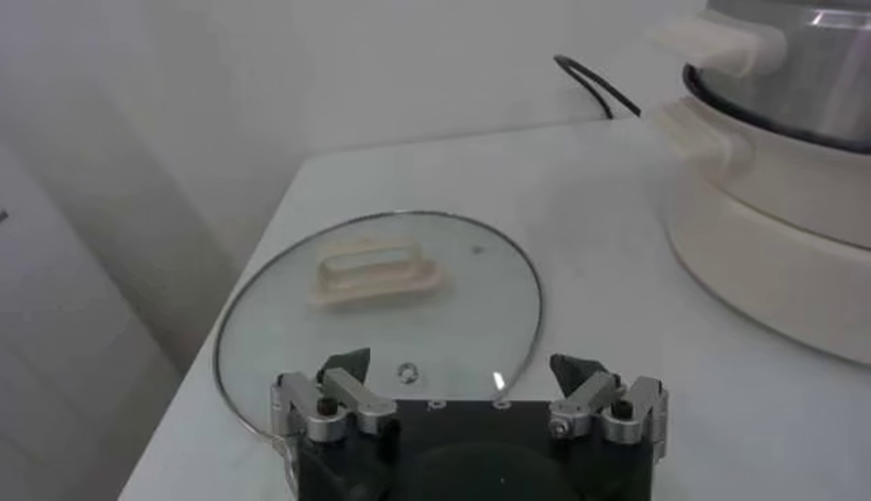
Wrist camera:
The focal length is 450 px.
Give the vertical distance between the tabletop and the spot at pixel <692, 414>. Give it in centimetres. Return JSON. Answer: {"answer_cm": 0}
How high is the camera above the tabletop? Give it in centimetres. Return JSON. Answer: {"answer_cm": 27}
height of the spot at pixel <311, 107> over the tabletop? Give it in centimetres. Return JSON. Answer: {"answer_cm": 7}
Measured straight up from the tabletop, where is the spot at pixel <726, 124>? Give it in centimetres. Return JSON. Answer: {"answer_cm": 14}
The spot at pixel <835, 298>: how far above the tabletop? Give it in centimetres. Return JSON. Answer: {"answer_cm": 5}
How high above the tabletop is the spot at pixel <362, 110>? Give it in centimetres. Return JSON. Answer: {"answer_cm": 6}
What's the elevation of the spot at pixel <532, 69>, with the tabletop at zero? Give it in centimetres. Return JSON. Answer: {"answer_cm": 8}
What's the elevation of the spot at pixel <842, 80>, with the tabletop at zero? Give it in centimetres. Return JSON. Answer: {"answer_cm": 18}
